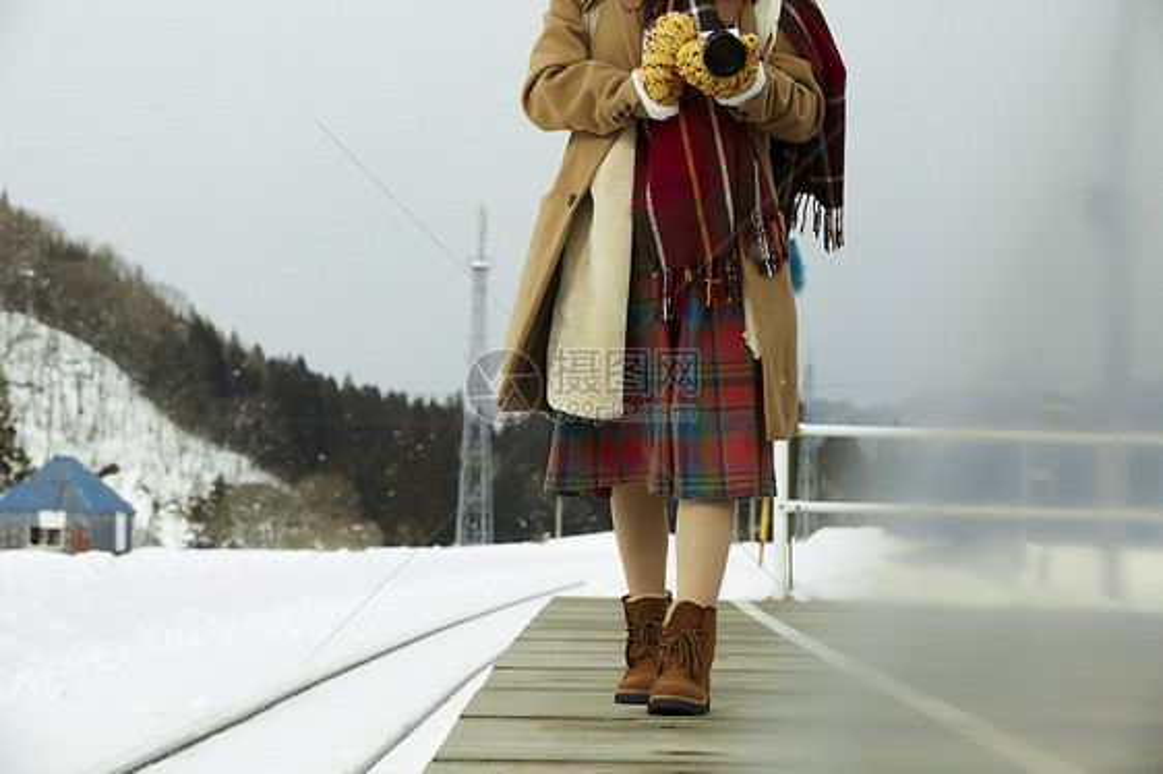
Question: is the yellow knit glove near <665, 56> closer than 5 feet to the camera
Reply YES or NO.
Answer: NO

Question: What is the depth value of the brown leather boot near <683, 661>, in feet?
Answer: Roughly 9 feet.

Question: From the camera, how far is the coat sleeve near <785, 98>, in feet?
Answer: I'd say 9 feet.

Question: Find the distance between the plaid skirt and the camera. Report lengths in feet.
Answer: 9 feet or so.

Question: Camera-to-point <733, 170> range, in feet?
Answer: Point <733, 170> sits about 9 feet away.

